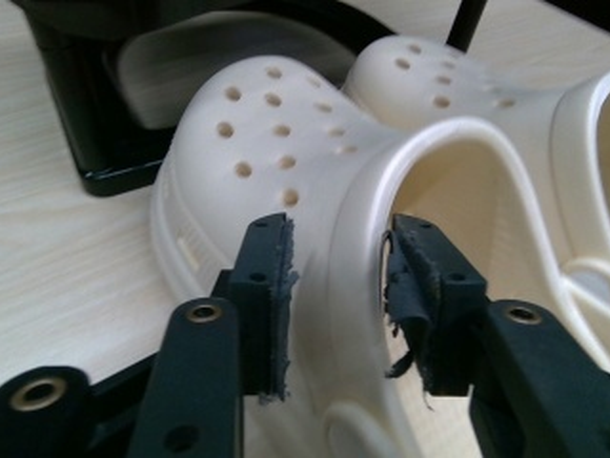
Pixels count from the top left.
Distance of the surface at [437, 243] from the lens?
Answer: 8.7 cm
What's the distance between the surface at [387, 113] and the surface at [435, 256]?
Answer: 13.8 cm
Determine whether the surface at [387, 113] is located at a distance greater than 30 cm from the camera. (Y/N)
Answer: N
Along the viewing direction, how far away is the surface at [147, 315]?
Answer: 17.8 cm
